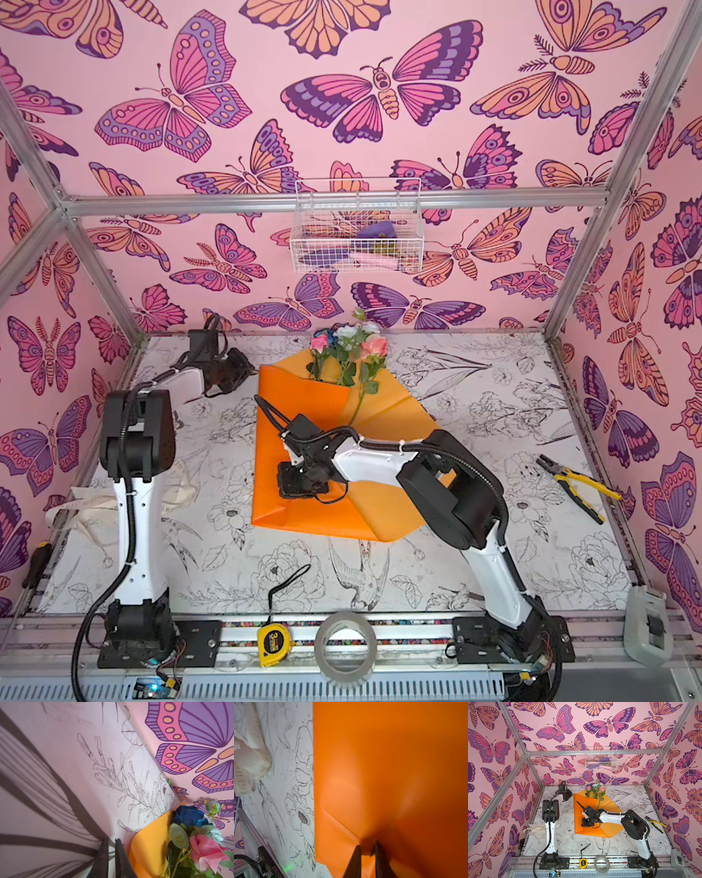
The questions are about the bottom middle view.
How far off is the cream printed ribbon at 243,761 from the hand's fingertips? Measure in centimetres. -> ~20.6 cm
